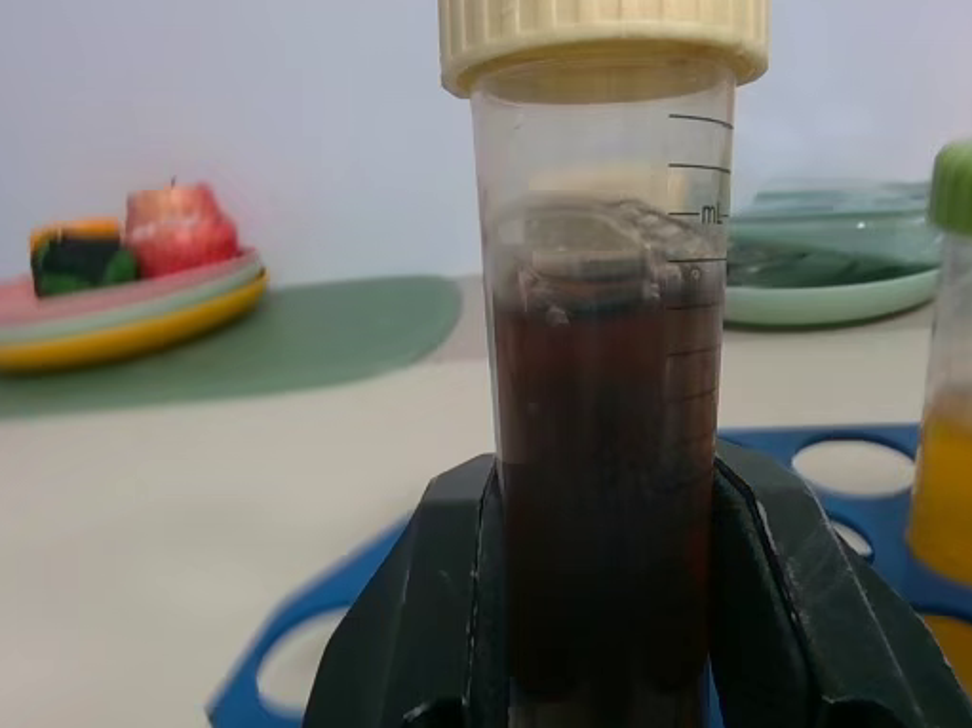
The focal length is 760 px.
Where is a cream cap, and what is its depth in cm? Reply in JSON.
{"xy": [514, 2], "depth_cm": 6.6}
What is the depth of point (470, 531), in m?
0.075
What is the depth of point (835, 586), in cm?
6.5
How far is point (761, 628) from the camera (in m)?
0.067
